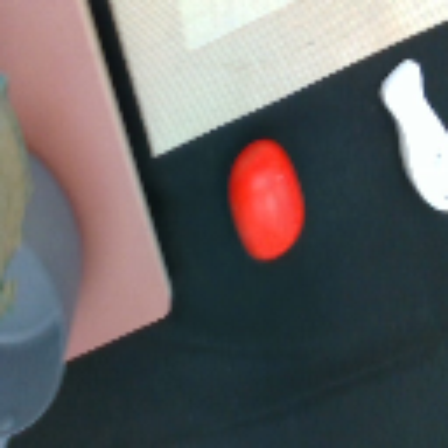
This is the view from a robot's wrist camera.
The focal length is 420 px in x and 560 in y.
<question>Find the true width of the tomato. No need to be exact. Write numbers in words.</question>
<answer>fifty-two millimetres</answer>
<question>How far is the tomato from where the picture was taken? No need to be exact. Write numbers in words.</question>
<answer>three hundred eighteen millimetres</answer>
